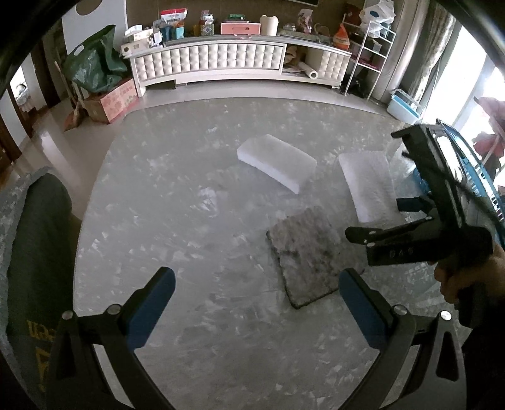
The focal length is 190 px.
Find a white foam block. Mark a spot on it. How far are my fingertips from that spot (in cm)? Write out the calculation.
Where the fingertips would meet: pixel (254, 261), depth ≈ 13.1 cm
White foam block: pixel (278, 161), depth ≈ 23.1 cm
Ahead = object depth − fingertip depth = 23.1 − 13.1 = 10.0 cm
Right of the fingertips ≈ 2.9 cm
Down from the fingertips ≈ -9.5 cm
Distance = √(ahead² + right² + down²) = √(10.0² + 2.9² + (-9.5)²) = 14.1 cm
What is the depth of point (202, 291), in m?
0.167
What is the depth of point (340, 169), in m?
0.262
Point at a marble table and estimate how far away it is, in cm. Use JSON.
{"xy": [177, 227], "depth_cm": 19.6}
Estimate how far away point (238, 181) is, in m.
0.233
